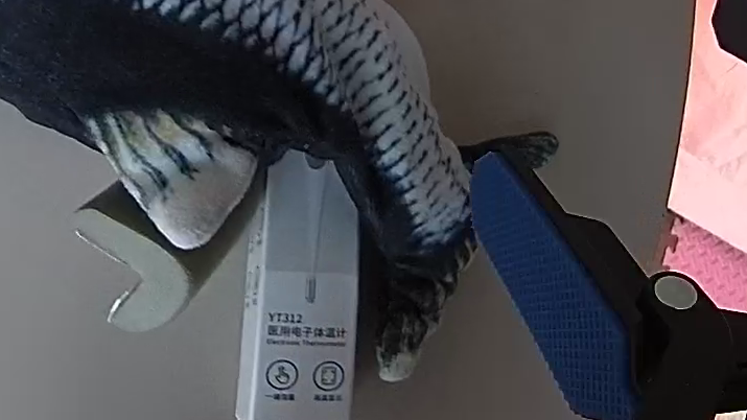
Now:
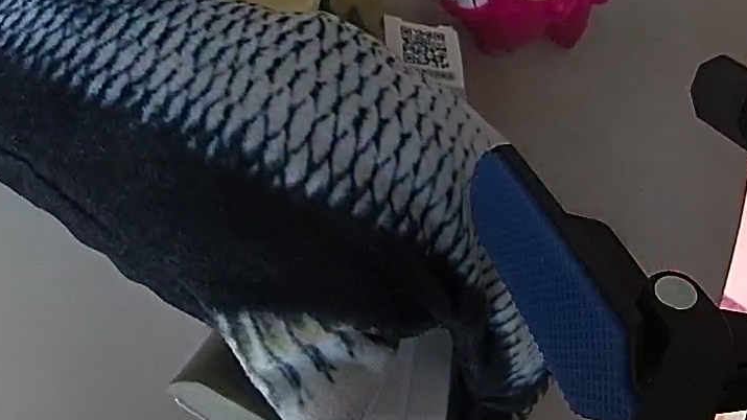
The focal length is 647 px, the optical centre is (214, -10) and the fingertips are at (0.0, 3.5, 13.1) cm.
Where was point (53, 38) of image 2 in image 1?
out of view
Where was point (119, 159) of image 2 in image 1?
[16, 6]
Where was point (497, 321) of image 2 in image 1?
[385, 163]
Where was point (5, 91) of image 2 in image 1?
out of view
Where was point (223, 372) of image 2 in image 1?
[115, 201]
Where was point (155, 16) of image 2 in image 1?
out of view
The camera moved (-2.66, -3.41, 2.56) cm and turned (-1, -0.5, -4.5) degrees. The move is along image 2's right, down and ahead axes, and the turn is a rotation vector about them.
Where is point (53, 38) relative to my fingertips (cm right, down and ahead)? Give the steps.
Same point in image 1: out of view, so can't triangulate
Depth ≈ 13.3 cm
Right of the camera = (x - centre x) · depth / focal length = (53 - 214) · 13.3 / 647 = -3.3 cm
Down from the camera = (y - centre y) · depth / focal length = (38 - (-10)) · 13.3 / 647 = 1.0 cm
From the fingertips = (right, down, depth) - fingertips = (-3.3, 1.0, 13.3) - (0.0, 3.5, 13.1) = (-3.3, -2.5, 0.2) cm
Between the fingers? no
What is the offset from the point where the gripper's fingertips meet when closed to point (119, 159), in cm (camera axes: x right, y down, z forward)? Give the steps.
Same point in image 1: (16, 6)
Lens distortion: small
With the camera's turn undone = (16, 6) rotated by (1, 0.5, 4.5) degrees = (22, -21)
Parallax in y = -21 - 159 = -180 px
Pixels from centre = -21 - (-10) = -11 px
Depth = (focal length · move down - pixels from centre · move ahead) / parallax = (647 · (-3.41) - (-11) · 2.56) / (-180) = (-2206.27 - (-28.16)) / (-180) = -2178.11 / (-180) = 12.1 cm
Right of the camera = (x - centre x) · depth / focal length = (119 - 214) · 12.1 / 647 = -1.8 cm
Down from the camera = (y - centre y) · depth / focal length = (159 - (-10)) · 12.1 / 647 = 3.2 cm
From the fingertips = (right, down, depth) - fingertips = (-1.8, 3.2, 12.1) - (0.0, 3.5, 13.1) = (-1.8, -0.3, -1.0) cm
Between the fingers? yes
